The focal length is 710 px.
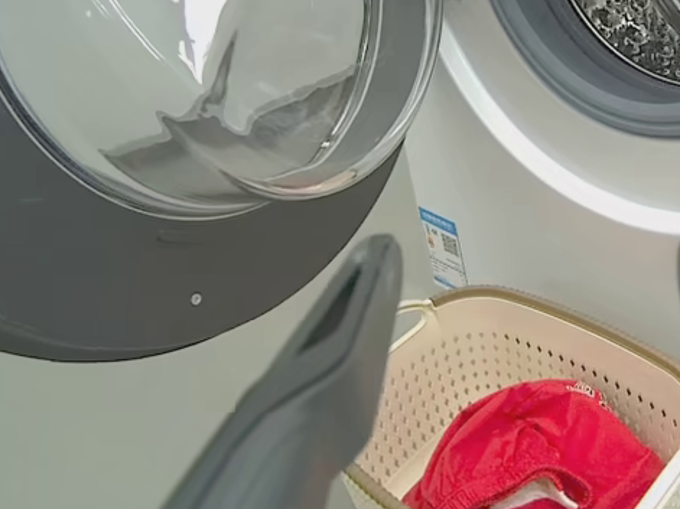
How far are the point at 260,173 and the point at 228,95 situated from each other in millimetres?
43

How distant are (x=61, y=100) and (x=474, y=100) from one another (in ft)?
1.22

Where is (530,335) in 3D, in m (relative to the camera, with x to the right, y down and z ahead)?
(0.169, 0.075, 0.625)

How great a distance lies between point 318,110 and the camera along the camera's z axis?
1.346ft

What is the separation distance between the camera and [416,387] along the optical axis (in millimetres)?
651

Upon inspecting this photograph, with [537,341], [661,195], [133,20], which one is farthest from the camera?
[537,341]

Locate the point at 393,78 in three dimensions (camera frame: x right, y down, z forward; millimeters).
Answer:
(32, -110, 445)

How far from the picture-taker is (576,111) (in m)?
0.55

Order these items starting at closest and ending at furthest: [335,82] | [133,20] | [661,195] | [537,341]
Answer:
[133,20], [335,82], [661,195], [537,341]

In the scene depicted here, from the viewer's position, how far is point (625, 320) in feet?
1.98

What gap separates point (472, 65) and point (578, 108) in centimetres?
12.1

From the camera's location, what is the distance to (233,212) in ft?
1.45

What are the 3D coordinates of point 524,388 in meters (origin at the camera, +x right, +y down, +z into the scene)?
(0.145, 0.108, 0.558)

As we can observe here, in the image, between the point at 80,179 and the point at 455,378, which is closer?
the point at 80,179

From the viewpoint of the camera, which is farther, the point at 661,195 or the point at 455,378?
the point at 455,378

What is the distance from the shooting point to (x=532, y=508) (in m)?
0.51

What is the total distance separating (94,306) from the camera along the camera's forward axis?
406 mm

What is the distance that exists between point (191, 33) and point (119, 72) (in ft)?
0.12

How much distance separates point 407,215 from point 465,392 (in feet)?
1.40

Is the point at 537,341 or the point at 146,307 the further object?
the point at 537,341

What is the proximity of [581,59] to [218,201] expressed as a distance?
0.31m

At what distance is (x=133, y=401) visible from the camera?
0.85 metres

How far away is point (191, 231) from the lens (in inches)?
17.32
